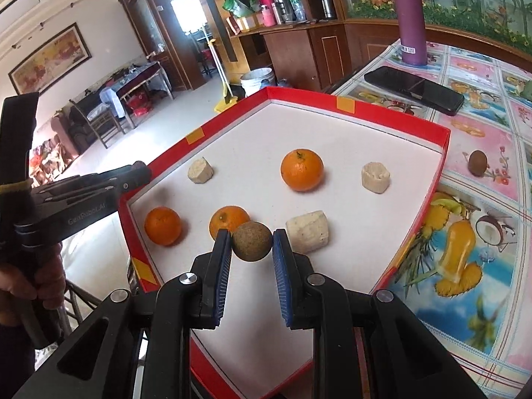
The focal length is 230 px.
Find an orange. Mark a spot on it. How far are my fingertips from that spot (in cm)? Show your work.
Where the fingertips would meet: pixel (251, 239), depth ~ 12.9 cm
Orange: pixel (229, 220), depth ~ 15.5 cm
Ahead = object depth - fingertip depth = 15.5 - 12.9 = 2.6 cm
Right of the fingertips ~ -1.5 cm
Down from the fingertips ~ -0.6 cm
Total distance = sqrt(ahead**2 + right**2 + down**2) = sqrt(2.6**2 + (-1.5)**2 + (-0.6)**2) = 3.1 cm
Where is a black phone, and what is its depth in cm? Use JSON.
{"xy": [415, 90], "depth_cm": 25.5}
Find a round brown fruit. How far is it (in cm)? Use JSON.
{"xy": [252, 241], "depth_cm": 11.4}
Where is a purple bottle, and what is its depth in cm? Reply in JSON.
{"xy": [410, 16], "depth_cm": 28.3}
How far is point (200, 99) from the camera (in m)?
2.949
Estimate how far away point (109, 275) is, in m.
1.143
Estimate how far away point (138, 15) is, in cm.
337.8
